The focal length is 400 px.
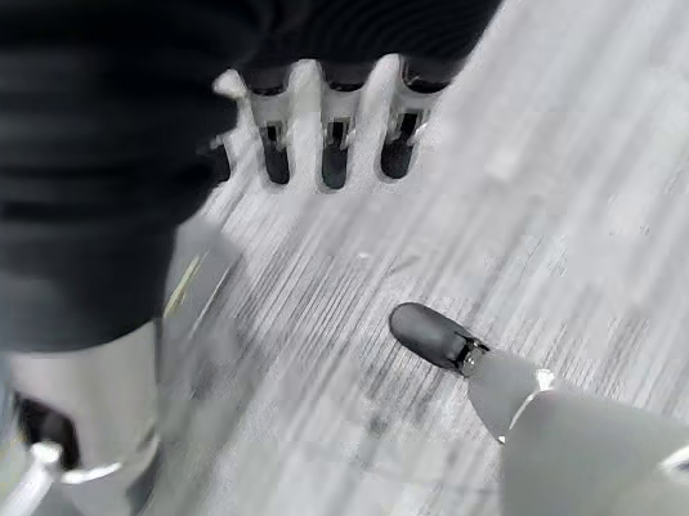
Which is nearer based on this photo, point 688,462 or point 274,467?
point 688,462

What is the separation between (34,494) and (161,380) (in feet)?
0.872

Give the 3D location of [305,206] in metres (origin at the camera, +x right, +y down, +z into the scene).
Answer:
(-0.059, -0.078, 0.615)

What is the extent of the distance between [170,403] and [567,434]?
20.67 inches

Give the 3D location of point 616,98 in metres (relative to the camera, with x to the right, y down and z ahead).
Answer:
(0.379, -0.224, 0.633)

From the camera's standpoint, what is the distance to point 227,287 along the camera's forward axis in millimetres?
588

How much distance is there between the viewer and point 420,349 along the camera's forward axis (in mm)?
561

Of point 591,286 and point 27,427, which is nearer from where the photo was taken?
point 27,427

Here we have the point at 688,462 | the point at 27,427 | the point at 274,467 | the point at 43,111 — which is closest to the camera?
the point at 43,111

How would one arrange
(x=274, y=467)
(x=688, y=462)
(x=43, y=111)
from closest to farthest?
(x=43, y=111), (x=688, y=462), (x=274, y=467)

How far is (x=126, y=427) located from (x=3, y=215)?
0.045 m

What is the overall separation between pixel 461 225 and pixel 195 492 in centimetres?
52.7

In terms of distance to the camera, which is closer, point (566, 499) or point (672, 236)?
point (566, 499)

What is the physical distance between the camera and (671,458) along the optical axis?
137 mm

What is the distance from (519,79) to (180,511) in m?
0.782

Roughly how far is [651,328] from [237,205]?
59.2 centimetres

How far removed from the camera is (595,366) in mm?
573

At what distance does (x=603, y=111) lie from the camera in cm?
63.1

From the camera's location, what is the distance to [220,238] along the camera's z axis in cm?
60.0

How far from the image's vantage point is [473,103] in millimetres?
640

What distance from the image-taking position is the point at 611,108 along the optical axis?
631 millimetres

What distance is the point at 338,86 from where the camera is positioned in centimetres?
13.7

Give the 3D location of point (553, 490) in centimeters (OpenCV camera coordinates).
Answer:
(8.5, 9.6, 17.5)
